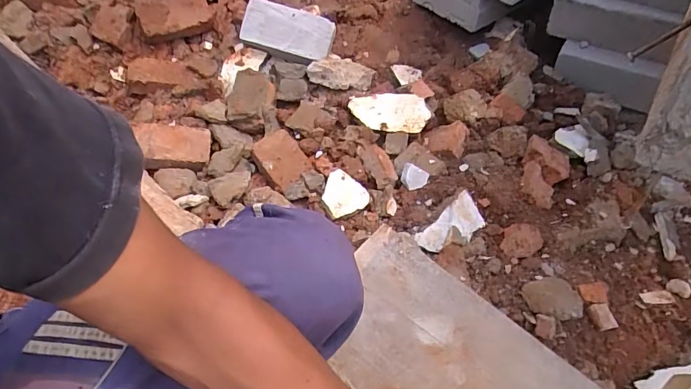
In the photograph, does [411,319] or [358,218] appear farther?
[358,218]

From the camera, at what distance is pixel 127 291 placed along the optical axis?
241 millimetres

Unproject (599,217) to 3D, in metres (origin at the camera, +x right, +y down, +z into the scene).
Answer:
(0.469, 0.042, 0.795)

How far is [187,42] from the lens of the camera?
3.485ft

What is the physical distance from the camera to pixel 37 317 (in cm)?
35.1

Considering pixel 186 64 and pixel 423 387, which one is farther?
pixel 186 64

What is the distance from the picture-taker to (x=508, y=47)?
1002 mm

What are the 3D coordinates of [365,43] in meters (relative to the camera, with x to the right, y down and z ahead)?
(0.051, -0.377, 1.074)

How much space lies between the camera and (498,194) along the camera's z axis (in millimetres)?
808

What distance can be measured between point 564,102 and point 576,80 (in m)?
0.064

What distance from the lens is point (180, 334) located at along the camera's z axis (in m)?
0.273

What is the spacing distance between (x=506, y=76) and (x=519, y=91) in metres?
0.045

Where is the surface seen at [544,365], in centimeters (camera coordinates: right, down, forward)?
(27.0, 23.3, 58.6)

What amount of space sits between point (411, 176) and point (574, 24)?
0.500m

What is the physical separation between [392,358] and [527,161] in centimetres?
50.2

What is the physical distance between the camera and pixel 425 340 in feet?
1.923

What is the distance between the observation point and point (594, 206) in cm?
81.0

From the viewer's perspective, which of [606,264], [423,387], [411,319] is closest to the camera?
[423,387]

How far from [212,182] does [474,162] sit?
0.514 metres

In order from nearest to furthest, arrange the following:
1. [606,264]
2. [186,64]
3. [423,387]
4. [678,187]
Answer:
1. [423,387]
2. [606,264]
3. [678,187]
4. [186,64]

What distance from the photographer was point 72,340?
1.114 ft

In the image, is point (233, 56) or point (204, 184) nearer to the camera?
point (204, 184)

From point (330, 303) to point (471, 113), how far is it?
2.172ft
